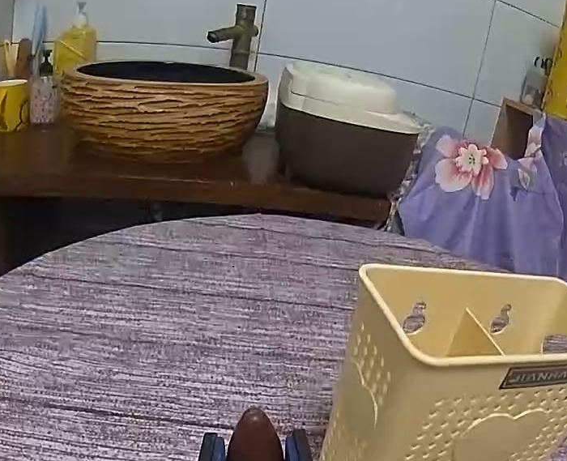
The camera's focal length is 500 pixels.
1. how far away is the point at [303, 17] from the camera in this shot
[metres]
1.147 m
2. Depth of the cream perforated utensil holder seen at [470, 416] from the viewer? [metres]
0.198 m
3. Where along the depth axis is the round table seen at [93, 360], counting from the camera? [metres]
0.358 m
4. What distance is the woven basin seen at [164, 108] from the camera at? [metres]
0.756 m
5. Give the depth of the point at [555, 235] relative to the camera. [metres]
0.962 m
